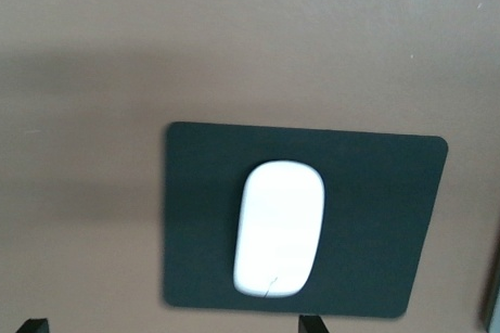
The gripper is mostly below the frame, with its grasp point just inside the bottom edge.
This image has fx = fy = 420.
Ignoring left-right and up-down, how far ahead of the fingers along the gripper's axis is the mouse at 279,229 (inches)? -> About 5.8in along the axis.
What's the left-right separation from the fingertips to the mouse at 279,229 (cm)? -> Around 6.6cm to the right.
